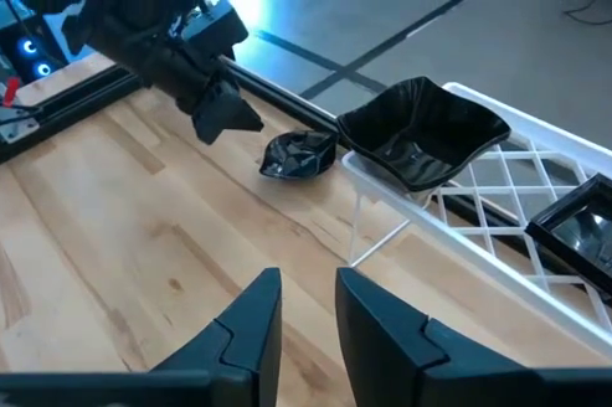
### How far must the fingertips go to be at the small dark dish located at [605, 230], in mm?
222 mm.

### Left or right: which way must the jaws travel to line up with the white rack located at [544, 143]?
Right.

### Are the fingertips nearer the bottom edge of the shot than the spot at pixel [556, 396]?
No.

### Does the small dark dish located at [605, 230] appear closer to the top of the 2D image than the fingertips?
Yes.

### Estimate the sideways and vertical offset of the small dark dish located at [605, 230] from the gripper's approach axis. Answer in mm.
Right by 182 mm, then down by 33 mm.

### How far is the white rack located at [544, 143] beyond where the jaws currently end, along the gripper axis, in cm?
20.7 cm.

